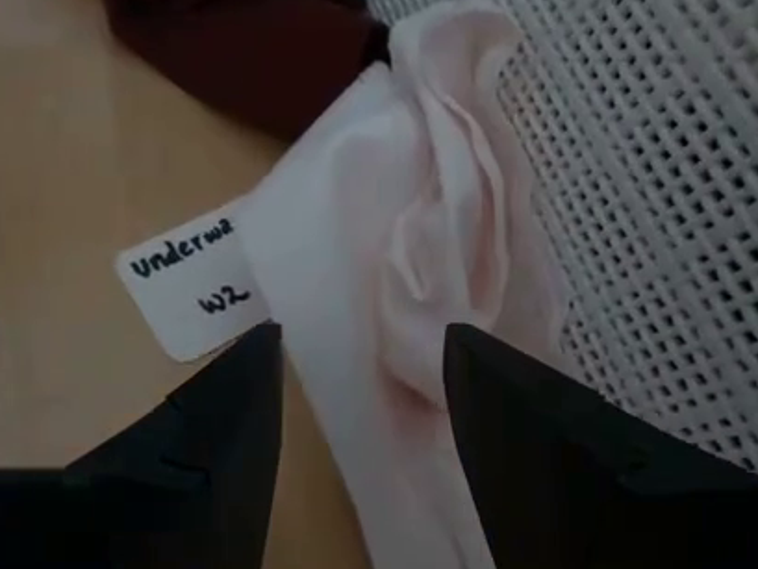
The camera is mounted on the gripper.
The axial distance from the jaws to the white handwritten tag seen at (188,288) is 5 cm.
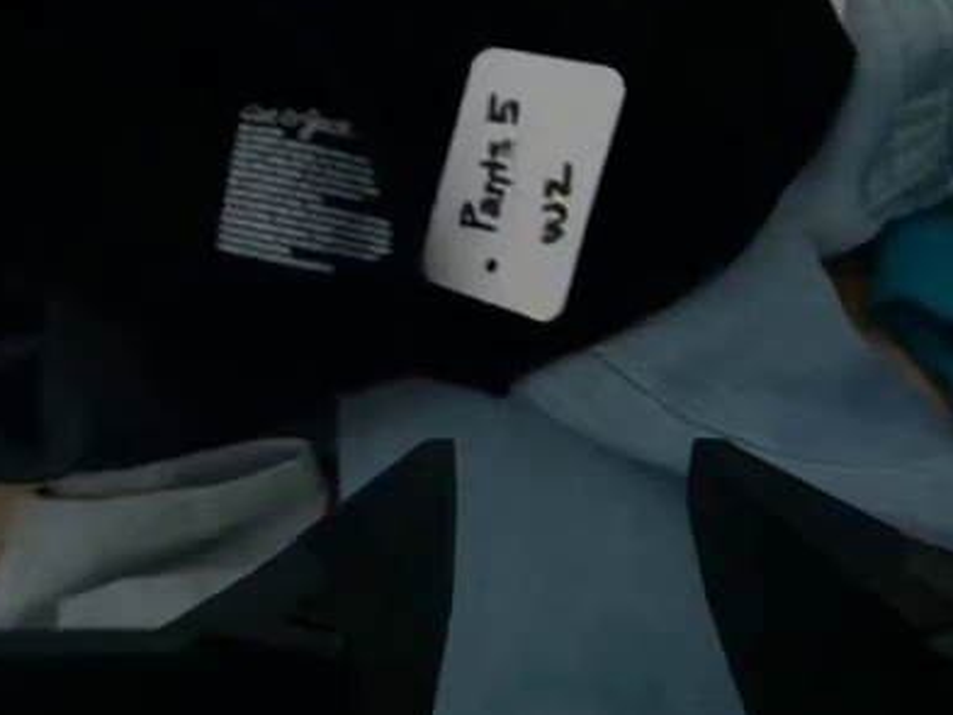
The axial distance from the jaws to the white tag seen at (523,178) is 6 cm.
